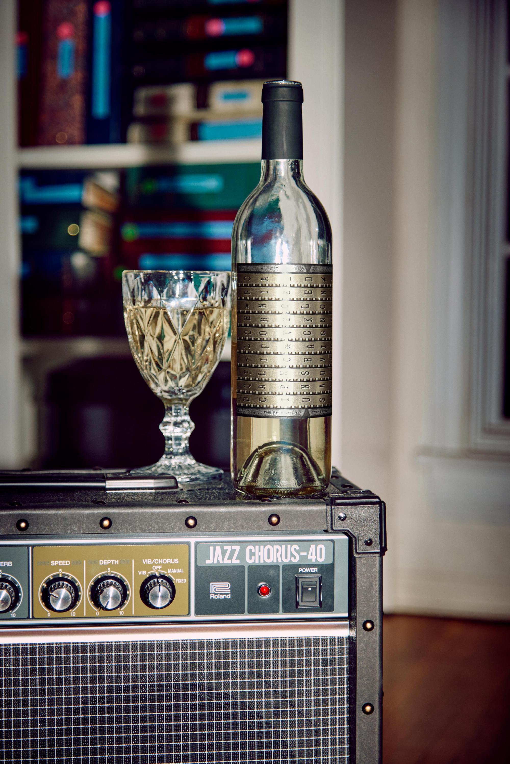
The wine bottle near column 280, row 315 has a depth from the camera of 85.0 cm.
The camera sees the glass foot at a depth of 91.7 cm.
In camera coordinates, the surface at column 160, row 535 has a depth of 82.9 cm.
